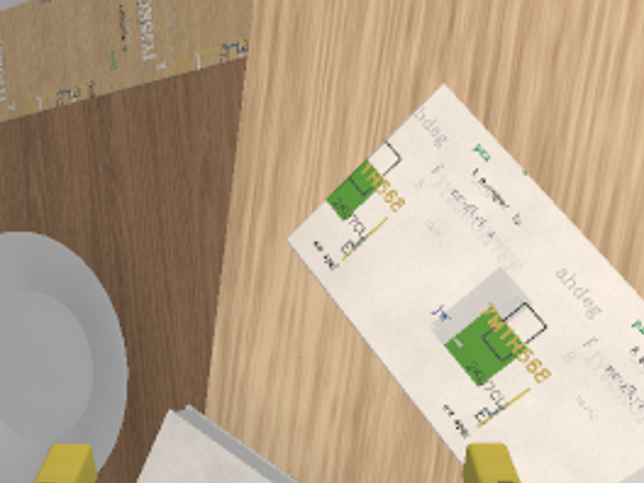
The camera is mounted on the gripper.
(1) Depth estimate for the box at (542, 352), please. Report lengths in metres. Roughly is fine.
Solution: Approximately 0.20 metres
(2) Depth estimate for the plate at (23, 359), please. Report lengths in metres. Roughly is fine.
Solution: Approximately 0.41 metres
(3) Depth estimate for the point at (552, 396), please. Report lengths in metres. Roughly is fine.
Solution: Approximately 0.20 metres
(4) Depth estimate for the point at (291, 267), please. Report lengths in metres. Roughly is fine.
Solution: Approximately 0.34 metres
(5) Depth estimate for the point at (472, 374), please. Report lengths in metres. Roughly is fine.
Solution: Approximately 0.21 metres
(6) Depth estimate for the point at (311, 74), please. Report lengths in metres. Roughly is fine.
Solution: Approximately 0.35 metres
